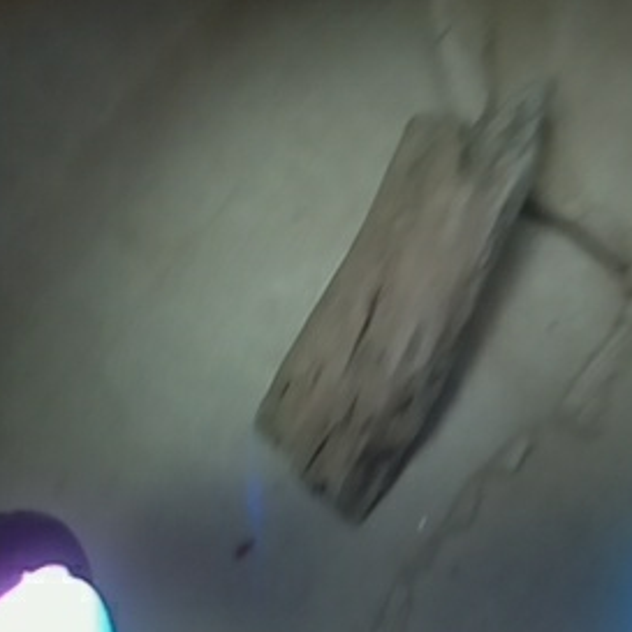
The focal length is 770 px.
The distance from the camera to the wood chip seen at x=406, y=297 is 10.5 centimetres.
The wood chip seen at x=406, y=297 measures 2.0 centimetres across.
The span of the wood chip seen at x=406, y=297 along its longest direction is 6.2 centimetres.
